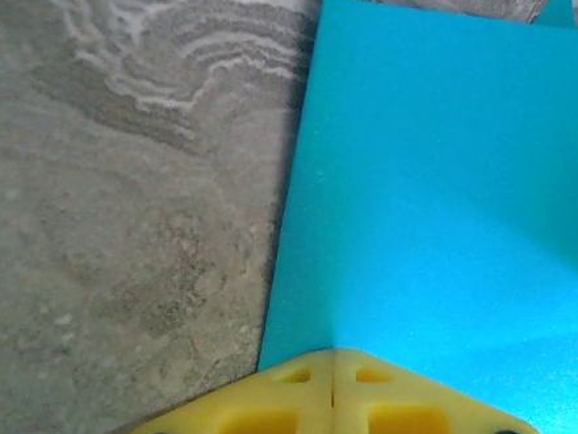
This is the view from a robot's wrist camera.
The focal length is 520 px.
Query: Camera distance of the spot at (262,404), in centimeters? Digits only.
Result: 7.4
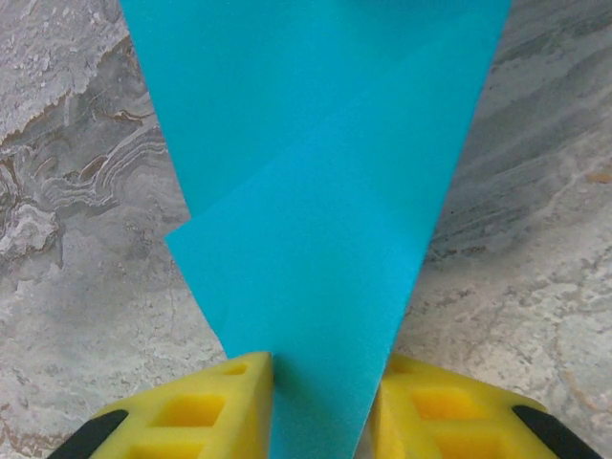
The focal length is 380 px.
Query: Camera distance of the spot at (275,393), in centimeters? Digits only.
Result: 10.1
